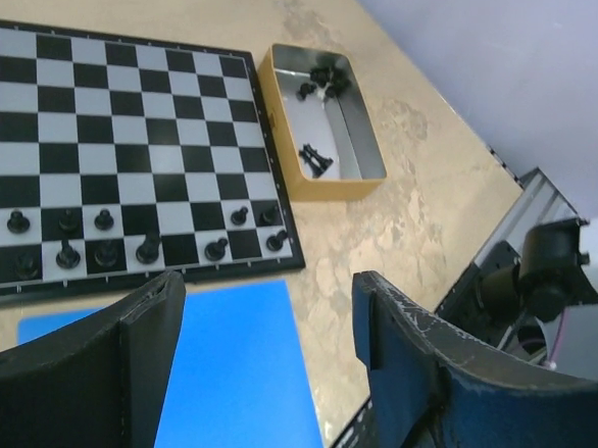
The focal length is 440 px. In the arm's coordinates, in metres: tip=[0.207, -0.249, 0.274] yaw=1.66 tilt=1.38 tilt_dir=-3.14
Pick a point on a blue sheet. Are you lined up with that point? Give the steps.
Blue sheet: at (240, 402)
Going straight down, the gripper lands at: (159, 383)
Error right in the picture ≈ 0.069 m
Error up in the picture ≈ -0.009 m
Picture right, in the arm's axes = (cos(yaw), sin(yaw)) = (cos(1.66), sin(1.66)) = (-0.089, 0.996)
Picture up, in the arm's axes = (-sin(yaw), cos(yaw)) = (-0.996, -0.089)
Move = error right * picture right + error up * picture up = 0.069 * (-0.089, 0.996) + (-0.009) * (-0.996, -0.089) = (0.003, 0.070) m
New position = tip + move = (0.207, -0.249) + (0.003, 0.070) = (0.210, -0.179) m
Distance to move = sqrt(0.003^2 + 0.070^2) = 0.070 m
Lined up (within 0.02 m)? 0.070 >= 0.02, so no
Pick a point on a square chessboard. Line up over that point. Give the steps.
Square chessboard: at (129, 182)
Going straight down, the gripper lands at: (159, 383)
Error right in the picture ≈ -0.055 m
Error up in the picture ≈ 0.171 m
Picture right, in the arm's axes = (cos(yaw), sin(yaw)) = (cos(1.66), sin(1.66)) = (-0.089, 0.996)
Picture up, in the arm's axes = (-sin(yaw), cos(yaw)) = (-0.996, -0.089)
Move = error right * picture right + error up * picture up = -0.055 * (-0.089, 0.996) + 0.171 * (-0.996, -0.089) = (-0.165, -0.070) m
New position = tip + move = (0.207, -0.249) + (-0.165, -0.070) = (0.042, -0.319) m
Distance to move = sqrt((-0.165)^2 + (-0.070)^2) = 0.179 m
Already lined up (within 0.02 m)? 0.179 >= 0.02, so no
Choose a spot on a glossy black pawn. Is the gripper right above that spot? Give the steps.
Glossy black pawn: at (17, 222)
Going straight down, the gripper lands at: (159, 383)
Error right in the picture ≈ -0.128 m
Error up in the picture ≈ 0.109 m
Picture right, in the arm's axes = (cos(yaw), sin(yaw)) = (cos(1.66), sin(1.66)) = (-0.089, 0.996)
Picture up, in the arm's axes = (-sin(yaw), cos(yaw)) = (-0.996, -0.089)
Move = error right * picture right + error up * picture up = -0.128 * (-0.089, 0.996) + 0.109 * (-0.996, -0.089) = (-0.097, -0.137) m
New position = tip + move = (0.207, -0.249) + (-0.097, -0.137) = (0.110, -0.386) m
Distance to move = sqrt((-0.097)^2 + (-0.137)^2) = 0.168 m
Lined up (within 0.02 m)? 0.168 >= 0.02, so no
